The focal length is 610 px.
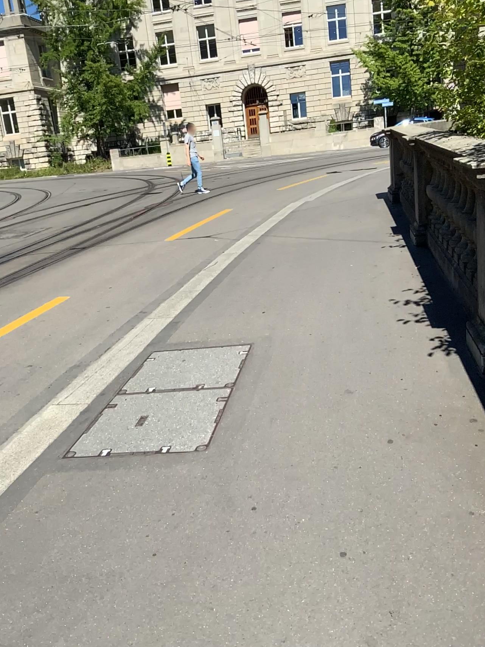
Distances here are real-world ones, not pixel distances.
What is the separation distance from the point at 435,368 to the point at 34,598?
220cm

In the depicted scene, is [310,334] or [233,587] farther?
[310,334]

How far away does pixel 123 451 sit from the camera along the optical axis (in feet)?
9.46

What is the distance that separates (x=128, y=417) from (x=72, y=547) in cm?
108

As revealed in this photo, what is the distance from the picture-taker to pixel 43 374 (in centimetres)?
419

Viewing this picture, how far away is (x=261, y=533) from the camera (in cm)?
214

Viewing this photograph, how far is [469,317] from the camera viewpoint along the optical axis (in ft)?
12.3

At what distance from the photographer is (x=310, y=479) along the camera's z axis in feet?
7.90

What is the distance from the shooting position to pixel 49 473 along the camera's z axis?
2.76m

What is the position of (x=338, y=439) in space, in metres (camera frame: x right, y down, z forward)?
(0.42, 0.51, 2.67)

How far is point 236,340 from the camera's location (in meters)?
4.07

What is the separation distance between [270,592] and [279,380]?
1.60 meters

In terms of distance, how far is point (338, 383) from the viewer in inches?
127

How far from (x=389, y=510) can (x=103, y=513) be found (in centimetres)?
109

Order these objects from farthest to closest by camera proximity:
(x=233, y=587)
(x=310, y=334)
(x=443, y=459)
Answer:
1. (x=310, y=334)
2. (x=443, y=459)
3. (x=233, y=587)

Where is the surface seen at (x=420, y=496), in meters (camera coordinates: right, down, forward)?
(0.64, 0.62, 2.20)

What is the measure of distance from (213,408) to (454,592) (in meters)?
1.63

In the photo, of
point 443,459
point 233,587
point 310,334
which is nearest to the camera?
point 233,587

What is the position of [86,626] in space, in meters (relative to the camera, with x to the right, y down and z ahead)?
(-0.47, 0.91, 1.83)

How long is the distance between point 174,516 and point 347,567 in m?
0.71

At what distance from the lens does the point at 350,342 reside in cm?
373
